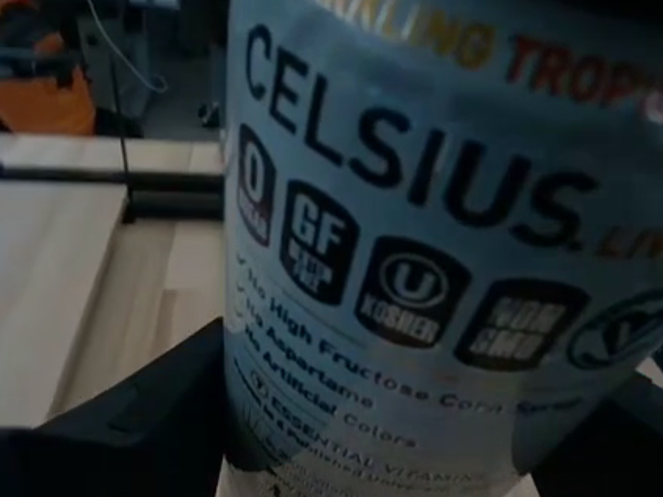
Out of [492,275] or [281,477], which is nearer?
[492,275]

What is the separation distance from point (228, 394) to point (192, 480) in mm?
14

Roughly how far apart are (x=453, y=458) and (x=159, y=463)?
37 millimetres

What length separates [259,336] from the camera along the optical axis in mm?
64

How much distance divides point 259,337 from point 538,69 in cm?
4.3

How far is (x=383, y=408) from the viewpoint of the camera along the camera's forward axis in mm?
60

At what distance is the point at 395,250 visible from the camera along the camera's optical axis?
0.156ft

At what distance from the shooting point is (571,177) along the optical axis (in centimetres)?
4.0

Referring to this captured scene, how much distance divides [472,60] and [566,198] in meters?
0.01

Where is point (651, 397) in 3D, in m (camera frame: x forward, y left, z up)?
(0.070, -0.045, -0.021)

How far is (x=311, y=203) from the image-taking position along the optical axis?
4.9cm

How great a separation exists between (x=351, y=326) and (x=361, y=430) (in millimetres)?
17

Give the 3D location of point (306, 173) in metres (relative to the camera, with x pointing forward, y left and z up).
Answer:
(0.048, 0.002, 0.007)

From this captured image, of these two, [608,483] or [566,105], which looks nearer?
[566,105]

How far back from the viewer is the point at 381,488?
0.07 meters

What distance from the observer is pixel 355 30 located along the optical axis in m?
0.04

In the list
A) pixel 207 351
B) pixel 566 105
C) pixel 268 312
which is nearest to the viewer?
pixel 566 105

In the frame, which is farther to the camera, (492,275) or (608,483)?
(608,483)

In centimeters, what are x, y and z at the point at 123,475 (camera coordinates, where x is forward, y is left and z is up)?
(5.3, 2.2, -2.4)

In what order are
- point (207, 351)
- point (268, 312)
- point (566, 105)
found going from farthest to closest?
point (207, 351)
point (268, 312)
point (566, 105)

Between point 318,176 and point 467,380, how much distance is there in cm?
2.7

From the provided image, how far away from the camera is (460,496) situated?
72mm

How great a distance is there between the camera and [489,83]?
38mm
